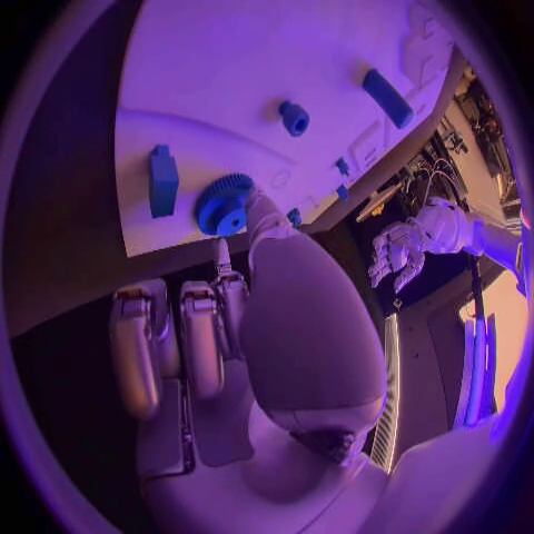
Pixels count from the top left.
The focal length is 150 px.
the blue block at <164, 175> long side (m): 0.032
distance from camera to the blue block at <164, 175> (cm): 5.7
